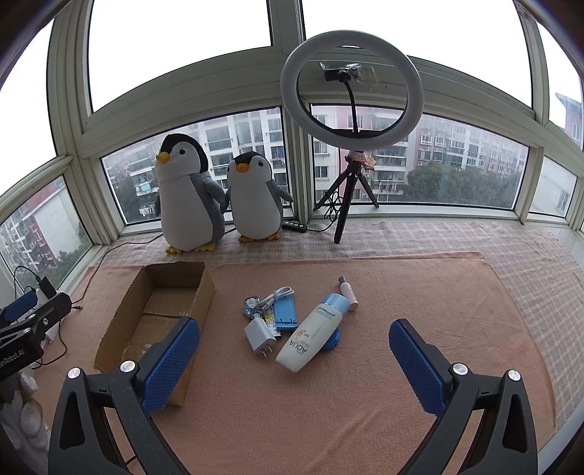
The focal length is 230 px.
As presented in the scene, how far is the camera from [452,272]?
41.3cm

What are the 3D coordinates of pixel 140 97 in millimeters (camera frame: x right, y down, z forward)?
(-386, -395, 365)

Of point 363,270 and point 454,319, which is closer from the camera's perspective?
point 454,319

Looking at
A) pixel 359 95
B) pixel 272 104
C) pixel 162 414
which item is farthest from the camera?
pixel 272 104

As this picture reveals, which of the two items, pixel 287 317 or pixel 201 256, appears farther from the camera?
pixel 201 256

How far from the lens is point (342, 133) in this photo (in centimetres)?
40.3

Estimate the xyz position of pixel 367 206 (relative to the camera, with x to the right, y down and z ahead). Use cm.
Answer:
(21.7, -13.8, 62.6)

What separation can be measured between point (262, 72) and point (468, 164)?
0.65 metres

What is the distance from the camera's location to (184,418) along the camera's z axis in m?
0.23

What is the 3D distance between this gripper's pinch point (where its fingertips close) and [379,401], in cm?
23.4

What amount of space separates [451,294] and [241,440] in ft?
1.47

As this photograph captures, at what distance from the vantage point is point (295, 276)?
45.4 centimetres

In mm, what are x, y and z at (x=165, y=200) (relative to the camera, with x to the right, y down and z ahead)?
(-317, -131, 483)

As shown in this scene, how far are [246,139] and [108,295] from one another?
21.71 inches

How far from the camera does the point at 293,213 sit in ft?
2.03

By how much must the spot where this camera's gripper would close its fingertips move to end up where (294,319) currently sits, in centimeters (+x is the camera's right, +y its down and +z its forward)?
(0.1, 7.4, 23.8)

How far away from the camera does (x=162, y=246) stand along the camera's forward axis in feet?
1.93

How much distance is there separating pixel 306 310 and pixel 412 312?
194 millimetres

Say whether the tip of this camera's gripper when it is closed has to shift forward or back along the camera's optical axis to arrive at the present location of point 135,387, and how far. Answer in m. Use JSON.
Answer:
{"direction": "back", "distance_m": 0.074}

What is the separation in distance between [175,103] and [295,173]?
351mm

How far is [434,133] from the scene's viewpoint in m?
0.48

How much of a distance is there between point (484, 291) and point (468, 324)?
0.11 m

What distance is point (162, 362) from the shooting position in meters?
0.07

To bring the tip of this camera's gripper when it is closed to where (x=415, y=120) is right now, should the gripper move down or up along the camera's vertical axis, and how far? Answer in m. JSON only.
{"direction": "up", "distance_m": 0.273}

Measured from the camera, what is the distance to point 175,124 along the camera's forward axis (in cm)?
45.8

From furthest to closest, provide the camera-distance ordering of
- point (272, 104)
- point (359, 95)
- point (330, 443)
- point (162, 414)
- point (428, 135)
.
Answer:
point (428, 135), point (272, 104), point (359, 95), point (162, 414), point (330, 443)

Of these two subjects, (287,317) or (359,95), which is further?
(359,95)
